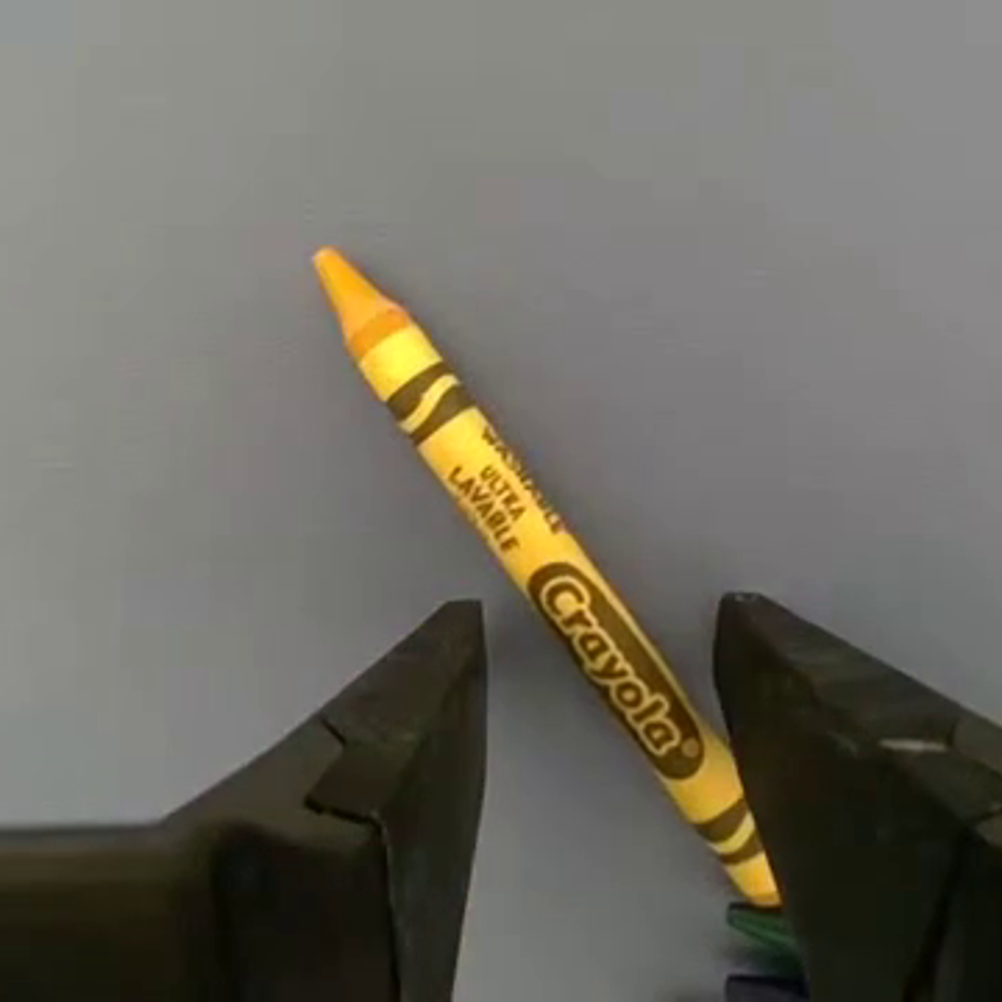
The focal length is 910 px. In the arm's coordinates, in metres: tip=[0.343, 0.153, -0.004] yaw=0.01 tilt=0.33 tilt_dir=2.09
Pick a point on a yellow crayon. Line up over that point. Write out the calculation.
Yellow crayon: pixel (519, 535)
Going straight down, the gripper lands at: (606, 648)
Gap right in the picture ≈ -0.010 m
Gap up in the picture ≈ 0.015 m
Picture right, in the arm's axes = (cos(yaw), sin(yaw)) = (cos(0.01), sin(0.01)) = (1.000, 0.010)
Picture up, in the arm's axes = (-sin(yaw), cos(yaw)) = (-0.010, 1.000)
Move = gap right × picture right + gap up × picture up = -0.010 × (1.000, 0.010) + 0.015 × (-0.010, 1.000) = (-0.010, 0.015) m
Target = tip + move = (0.343, 0.153) + (-0.010, 0.015) = (0.333, 0.168) m
Distance to move = √((-0.010)² + 0.015²) = 0.018 m
Lined up already (within 0.02 m)? 0.018 < 0.02, so yes
